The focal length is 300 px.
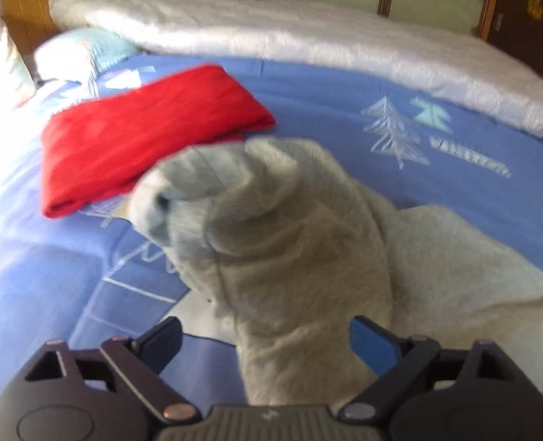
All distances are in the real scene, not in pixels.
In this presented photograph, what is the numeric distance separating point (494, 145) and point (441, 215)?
38.6 cm

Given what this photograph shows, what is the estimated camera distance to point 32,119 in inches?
16.85

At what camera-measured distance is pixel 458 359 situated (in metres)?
0.079

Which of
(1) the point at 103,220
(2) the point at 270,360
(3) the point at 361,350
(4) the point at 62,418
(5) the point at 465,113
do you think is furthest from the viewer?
(5) the point at 465,113

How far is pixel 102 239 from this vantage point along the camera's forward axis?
24.0 centimetres

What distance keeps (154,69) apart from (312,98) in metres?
0.348

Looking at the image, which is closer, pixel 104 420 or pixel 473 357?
pixel 104 420

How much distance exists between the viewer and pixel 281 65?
0.575 meters

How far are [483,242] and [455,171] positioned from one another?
0.597ft

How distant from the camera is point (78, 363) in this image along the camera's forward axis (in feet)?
0.247

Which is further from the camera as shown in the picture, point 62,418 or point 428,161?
point 428,161

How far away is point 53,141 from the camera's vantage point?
295mm

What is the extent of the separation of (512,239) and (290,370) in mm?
321

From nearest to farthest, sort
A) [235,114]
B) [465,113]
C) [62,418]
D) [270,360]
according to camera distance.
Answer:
[62,418] < [270,360] < [235,114] < [465,113]

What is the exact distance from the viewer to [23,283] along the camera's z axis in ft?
0.648

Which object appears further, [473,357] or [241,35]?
[241,35]

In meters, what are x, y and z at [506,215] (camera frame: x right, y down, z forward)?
(0.313, -0.016, 0.319)

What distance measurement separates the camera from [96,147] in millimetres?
290

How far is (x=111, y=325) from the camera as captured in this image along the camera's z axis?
185mm

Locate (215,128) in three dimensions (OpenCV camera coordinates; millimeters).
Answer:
(-57, -96, 303)

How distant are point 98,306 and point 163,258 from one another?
65 millimetres

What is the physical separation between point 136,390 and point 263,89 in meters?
0.486

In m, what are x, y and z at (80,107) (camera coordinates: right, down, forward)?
(-0.267, -0.168, 0.349)
